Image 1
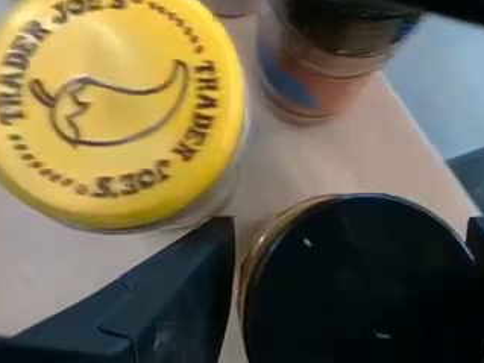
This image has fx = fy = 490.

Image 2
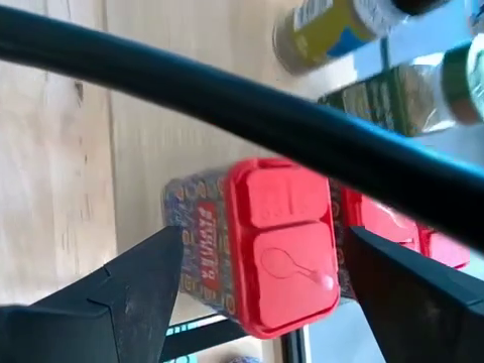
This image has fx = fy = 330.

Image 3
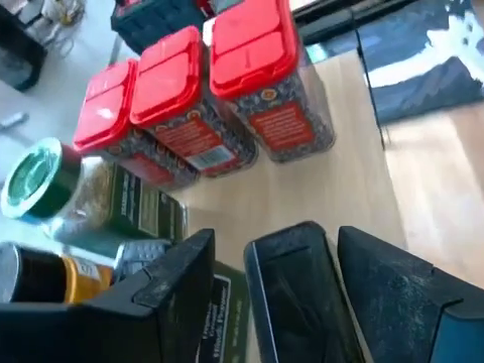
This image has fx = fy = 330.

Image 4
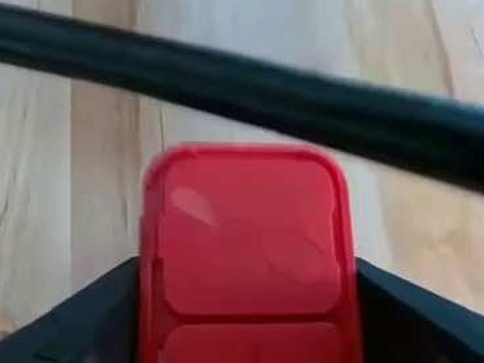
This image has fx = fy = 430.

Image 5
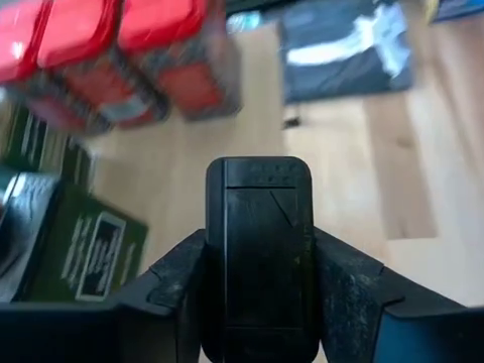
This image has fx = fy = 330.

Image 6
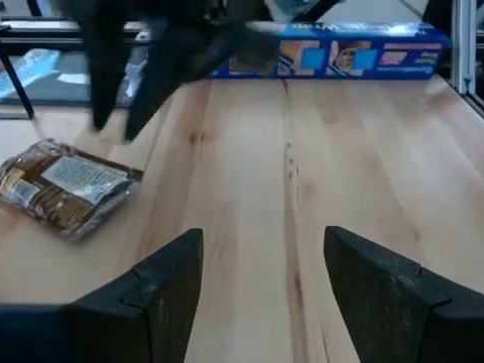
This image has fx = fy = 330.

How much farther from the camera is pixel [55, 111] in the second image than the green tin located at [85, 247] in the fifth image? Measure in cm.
12.9
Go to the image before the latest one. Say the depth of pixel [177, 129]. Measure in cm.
23.8
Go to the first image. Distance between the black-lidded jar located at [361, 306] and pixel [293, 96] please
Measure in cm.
9.2
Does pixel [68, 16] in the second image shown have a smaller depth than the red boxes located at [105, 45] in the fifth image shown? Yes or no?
no
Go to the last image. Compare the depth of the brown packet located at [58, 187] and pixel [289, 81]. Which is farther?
pixel [289, 81]
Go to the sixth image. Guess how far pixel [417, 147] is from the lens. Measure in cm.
33.8
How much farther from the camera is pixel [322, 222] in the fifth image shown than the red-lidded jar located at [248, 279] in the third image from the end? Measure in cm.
24.3
